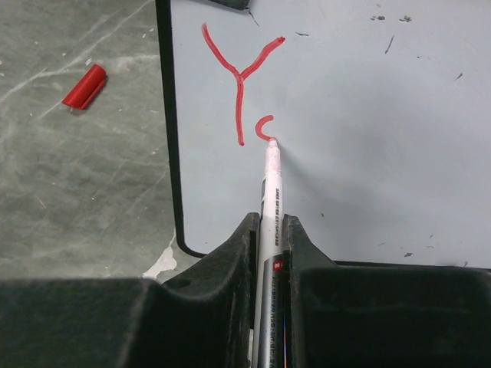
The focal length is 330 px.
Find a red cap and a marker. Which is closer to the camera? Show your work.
Red cap: at (84, 92), depth: about 27.1 cm
Marker: at (268, 322), depth: about 10.8 cm
Compare the depths: 10.8 < 27.1
Closer: marker
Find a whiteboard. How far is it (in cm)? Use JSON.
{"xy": [433, 99], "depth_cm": 17.5}
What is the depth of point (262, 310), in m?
0.112
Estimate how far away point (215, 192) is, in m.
0.218
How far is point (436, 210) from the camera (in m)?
0.237
